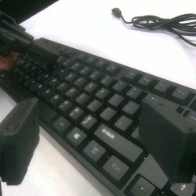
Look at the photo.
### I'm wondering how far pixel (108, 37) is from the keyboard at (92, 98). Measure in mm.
Somewhere around 160 millimeters.

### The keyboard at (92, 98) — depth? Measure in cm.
20.5 centimeters or so.

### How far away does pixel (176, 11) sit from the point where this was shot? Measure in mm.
Depth: 341 millimeters.

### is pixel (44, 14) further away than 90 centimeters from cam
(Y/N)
N

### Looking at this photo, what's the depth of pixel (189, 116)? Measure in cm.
Approximately 16.4 centimeters.

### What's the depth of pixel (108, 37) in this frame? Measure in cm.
Looks like 32.1 centimeters.

